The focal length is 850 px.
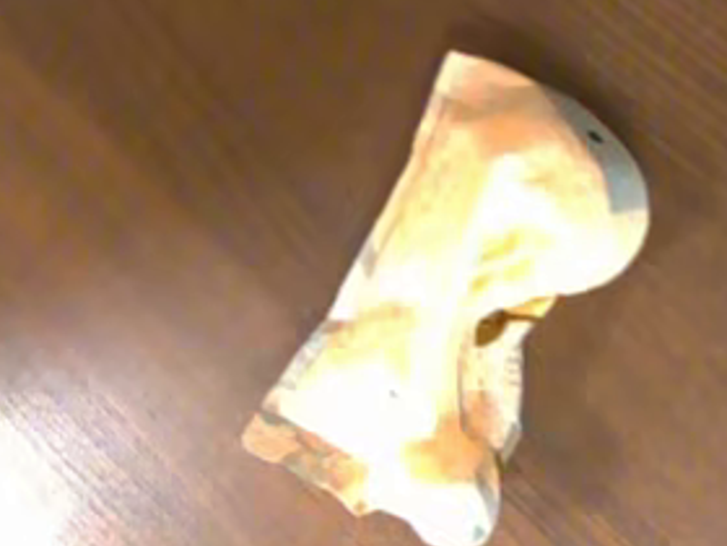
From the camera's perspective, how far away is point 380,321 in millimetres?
368

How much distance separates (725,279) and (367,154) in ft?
0.568

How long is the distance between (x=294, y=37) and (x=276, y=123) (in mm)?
44

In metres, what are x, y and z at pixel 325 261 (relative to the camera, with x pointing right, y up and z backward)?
(-0.017, 0.006, -0.410)

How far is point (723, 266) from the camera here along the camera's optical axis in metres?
0.351

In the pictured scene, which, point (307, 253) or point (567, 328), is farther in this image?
point (307, 253)

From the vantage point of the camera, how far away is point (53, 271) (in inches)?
18.14

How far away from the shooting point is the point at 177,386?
434 millimetres

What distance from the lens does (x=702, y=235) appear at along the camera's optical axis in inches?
13.95

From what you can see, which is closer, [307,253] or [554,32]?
[554,32]

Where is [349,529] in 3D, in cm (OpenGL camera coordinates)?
(-0.6, -11.9, -40.2)

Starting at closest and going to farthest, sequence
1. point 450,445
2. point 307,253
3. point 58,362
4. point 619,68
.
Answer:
point 450,445 < point 619,68 < point 307,253 < point 58,362

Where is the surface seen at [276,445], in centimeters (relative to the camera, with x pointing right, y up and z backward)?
(-4.0, -8.1, -40.4)

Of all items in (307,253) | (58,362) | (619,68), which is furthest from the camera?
(58,362)

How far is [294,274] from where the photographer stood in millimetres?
416

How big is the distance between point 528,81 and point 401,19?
82mm

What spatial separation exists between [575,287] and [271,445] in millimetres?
162

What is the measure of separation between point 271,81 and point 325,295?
0.363ft

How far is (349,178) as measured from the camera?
408mm

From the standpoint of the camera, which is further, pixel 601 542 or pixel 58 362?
pixel 58 362

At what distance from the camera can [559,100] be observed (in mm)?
351

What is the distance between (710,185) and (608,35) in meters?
0.082

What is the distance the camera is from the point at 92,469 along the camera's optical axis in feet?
1.472
